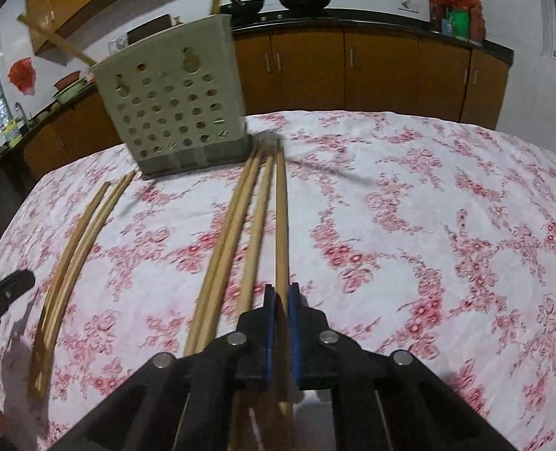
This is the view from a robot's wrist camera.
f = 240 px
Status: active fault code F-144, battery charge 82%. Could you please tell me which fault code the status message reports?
The status message reports fault code F-144.

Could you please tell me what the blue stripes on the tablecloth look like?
The cloth actually has a reddish-pink floral pattern on a white background rather than blue stripes.

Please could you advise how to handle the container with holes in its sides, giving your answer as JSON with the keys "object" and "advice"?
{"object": "perforated container", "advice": "Grip it gently by its sides and keep it upright so that nothing inside spills out."}

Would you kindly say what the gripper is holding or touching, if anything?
The dark gripper jaws appear to be closed around a thin wooden stick.

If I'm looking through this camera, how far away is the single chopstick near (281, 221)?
Roughly 6.7 inches.

